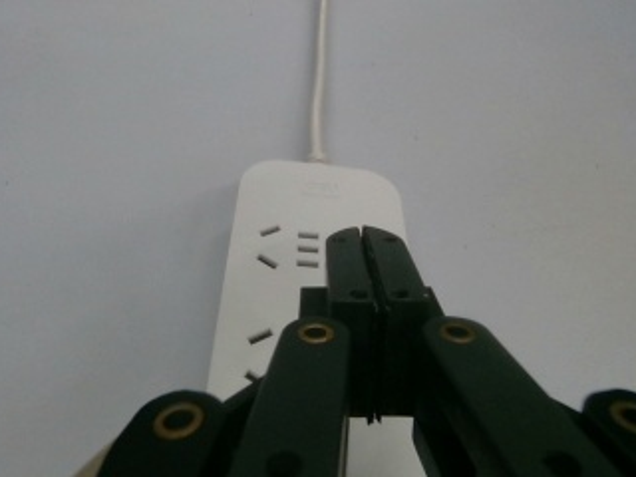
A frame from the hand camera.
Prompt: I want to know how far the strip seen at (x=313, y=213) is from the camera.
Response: 6.6 in.

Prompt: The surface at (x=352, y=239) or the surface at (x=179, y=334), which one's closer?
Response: The surface at (x=352, y=239).

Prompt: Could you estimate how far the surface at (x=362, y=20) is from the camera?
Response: 13.3 in.

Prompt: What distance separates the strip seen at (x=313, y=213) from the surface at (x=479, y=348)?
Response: 4.2 in.

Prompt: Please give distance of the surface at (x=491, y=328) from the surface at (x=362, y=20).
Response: 10.3 in.

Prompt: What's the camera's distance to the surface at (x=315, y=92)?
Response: 9.9 in.

